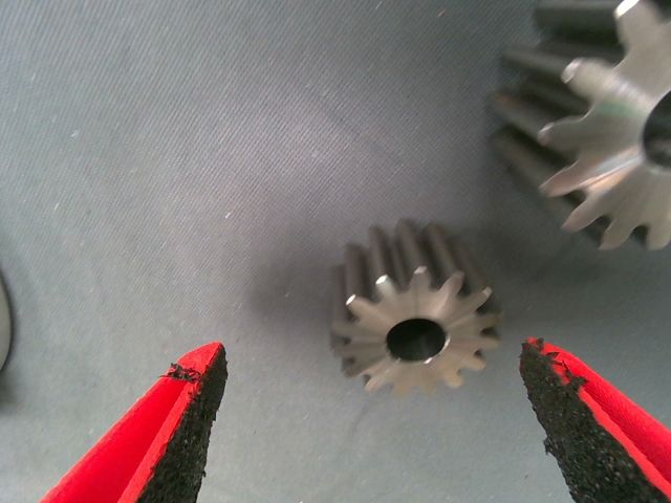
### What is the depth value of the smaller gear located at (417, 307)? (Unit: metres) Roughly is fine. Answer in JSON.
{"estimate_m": 0.10}

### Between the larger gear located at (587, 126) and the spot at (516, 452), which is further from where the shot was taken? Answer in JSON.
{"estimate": "spot at (516, 452)"}

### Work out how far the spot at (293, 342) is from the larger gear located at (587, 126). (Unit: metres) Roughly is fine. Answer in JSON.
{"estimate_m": 0.10}

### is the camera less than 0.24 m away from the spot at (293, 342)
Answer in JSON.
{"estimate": true}

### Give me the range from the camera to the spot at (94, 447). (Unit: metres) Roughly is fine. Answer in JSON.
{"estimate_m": 0.06}

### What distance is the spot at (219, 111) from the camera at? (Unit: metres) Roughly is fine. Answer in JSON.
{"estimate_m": 0.09}

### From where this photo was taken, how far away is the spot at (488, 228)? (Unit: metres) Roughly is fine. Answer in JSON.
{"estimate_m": 0.11}

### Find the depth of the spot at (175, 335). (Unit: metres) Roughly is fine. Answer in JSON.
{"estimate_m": 0.13}

